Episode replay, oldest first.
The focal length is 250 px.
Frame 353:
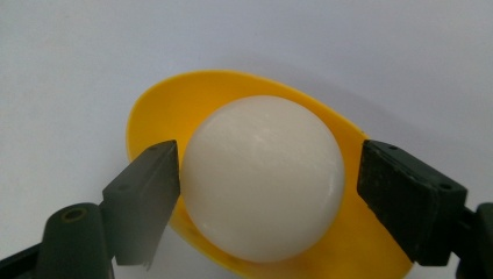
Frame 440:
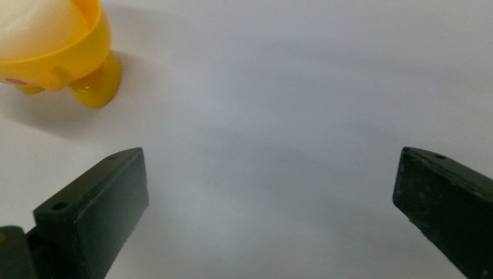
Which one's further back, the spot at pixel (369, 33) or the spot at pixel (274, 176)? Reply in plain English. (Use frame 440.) It would be the spot at pixel (369, 33).
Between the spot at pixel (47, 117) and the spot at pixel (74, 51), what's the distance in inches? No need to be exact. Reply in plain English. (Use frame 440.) Straight line: 3 in.
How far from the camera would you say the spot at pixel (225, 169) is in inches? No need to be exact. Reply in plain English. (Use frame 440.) The depth is 6 in.
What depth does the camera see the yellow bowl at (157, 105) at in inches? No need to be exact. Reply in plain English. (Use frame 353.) 4 in, roughly.
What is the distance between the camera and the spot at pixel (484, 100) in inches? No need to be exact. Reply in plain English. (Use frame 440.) Approximately 6 in.
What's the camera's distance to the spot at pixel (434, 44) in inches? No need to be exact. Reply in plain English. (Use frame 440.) 6 in.
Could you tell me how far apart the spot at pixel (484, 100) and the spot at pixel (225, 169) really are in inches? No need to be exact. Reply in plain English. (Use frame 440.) Roughly 6 in in a straight line.
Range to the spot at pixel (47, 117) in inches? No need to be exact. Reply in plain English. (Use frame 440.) The spot at pixel (47, 117) sits about 7 in away.
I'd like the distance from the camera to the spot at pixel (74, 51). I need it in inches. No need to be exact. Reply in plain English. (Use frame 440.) Depth: 5 in.
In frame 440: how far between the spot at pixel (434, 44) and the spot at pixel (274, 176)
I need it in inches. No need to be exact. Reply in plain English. About 5 in apart.
